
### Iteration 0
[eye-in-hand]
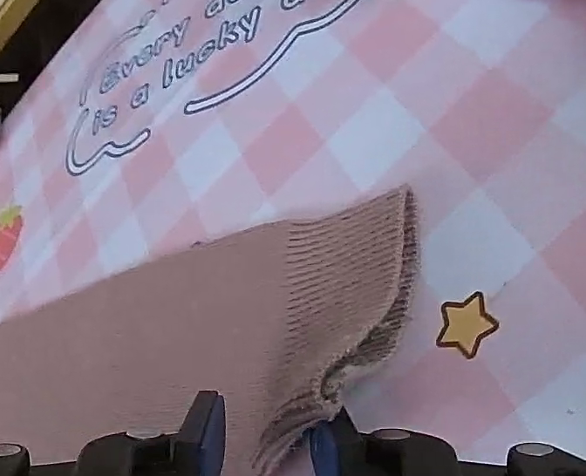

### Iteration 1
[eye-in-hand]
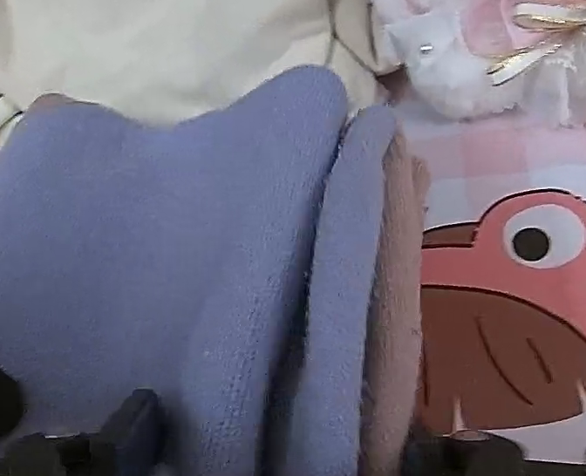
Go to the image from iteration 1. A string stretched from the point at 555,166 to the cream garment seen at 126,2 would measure 0.216 m.
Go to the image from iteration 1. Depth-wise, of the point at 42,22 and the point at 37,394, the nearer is the point at 37,394.
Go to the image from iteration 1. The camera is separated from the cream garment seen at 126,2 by 0.306 m.
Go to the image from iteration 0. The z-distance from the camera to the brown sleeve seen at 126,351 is 0.227 m.
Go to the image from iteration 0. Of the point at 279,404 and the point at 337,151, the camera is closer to the point at 279,404.
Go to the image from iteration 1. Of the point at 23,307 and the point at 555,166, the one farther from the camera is the point at 555,166.
